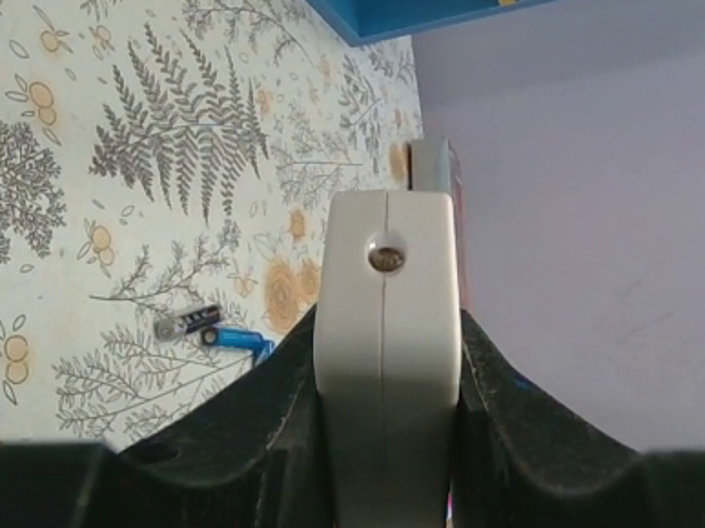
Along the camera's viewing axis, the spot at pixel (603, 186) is 0.76 m out.
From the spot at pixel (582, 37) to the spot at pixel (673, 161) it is 0.17 m.
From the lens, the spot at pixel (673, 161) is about 0.73 m away.
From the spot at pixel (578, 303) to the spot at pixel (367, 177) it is 0.31 m.
